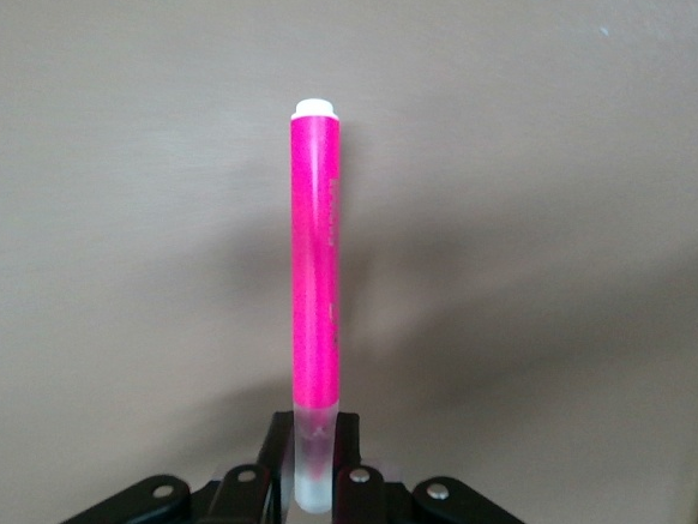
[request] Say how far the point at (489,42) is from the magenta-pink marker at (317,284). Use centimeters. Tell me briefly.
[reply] roughly 11.9 cm
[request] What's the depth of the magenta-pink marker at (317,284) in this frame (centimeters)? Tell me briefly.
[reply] About 13.7 cm.
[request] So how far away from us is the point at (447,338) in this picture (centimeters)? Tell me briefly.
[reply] It's about 19.7 cm away.
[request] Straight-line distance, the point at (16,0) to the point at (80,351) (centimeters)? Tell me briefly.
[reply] I'd say 13.4 cm.
